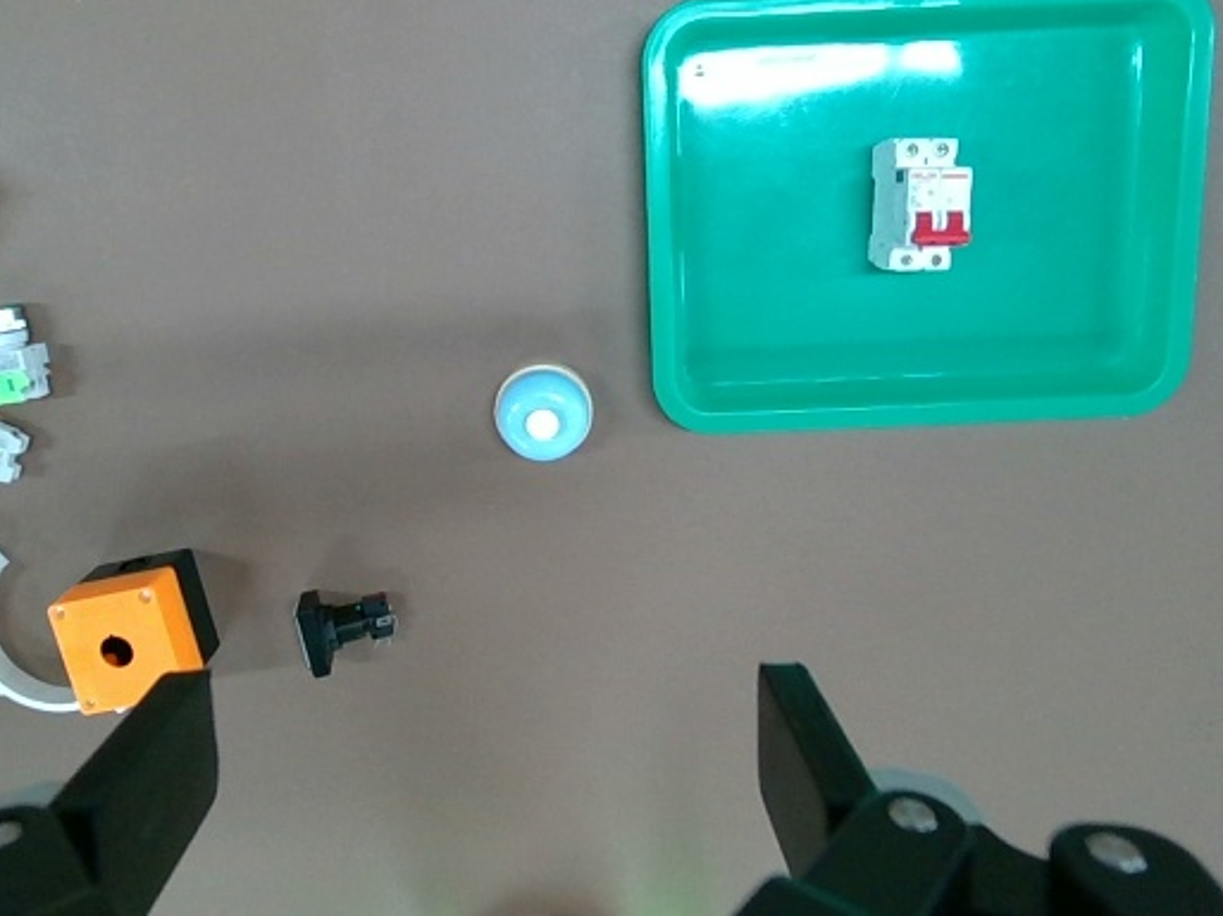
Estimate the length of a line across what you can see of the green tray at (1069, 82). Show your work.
True size ≈ 33.4 cm
Opposite edges: (648, 216), (1201, 191)
Size in the image = √((1201 - 648)² + (216 - 191)²) = 554 px
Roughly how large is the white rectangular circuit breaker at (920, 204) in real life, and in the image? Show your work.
True size ≈ 7.6 cm
Opposite edges: (917, 269), (924, 138)
Size in the image = √((924 - 917)² + (269 - 138)²) = 131 px
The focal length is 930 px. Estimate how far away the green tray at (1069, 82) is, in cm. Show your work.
Depth = focal length · true size / size in the image = 930 · 33.4 / 554 = 56.1 cm
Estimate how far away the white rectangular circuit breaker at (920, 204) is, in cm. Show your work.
Depth = focal length · true size / size in the image = 930 · 7.6 / 131 = 54.0 cm
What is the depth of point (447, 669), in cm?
65.4
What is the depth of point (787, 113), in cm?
57.6
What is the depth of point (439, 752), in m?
0.667
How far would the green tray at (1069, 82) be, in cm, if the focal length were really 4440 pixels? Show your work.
Depth = focal length · true size / size in the image = 4440 · 33.4 / 554 = 267.7 cm
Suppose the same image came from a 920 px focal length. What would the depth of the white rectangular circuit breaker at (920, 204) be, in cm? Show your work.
Depth = focal length · true size / size in the image = 920 · 7.6 / 131 = 53.4 cm
